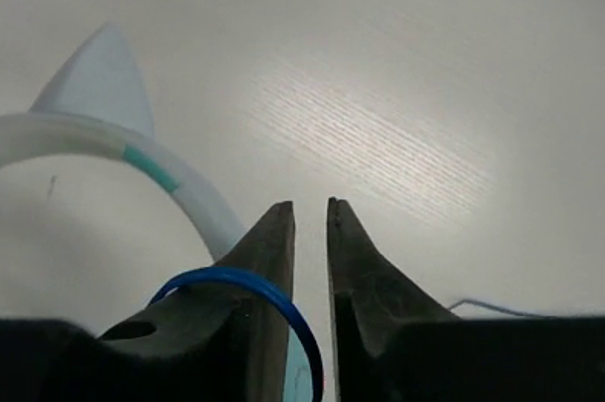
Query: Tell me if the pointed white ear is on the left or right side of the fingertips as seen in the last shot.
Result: left
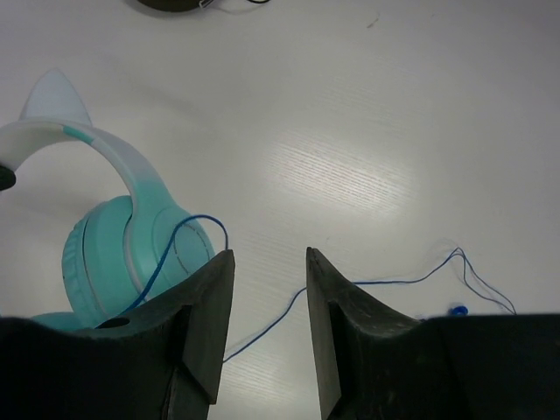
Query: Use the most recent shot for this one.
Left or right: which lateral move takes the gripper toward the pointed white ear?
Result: left
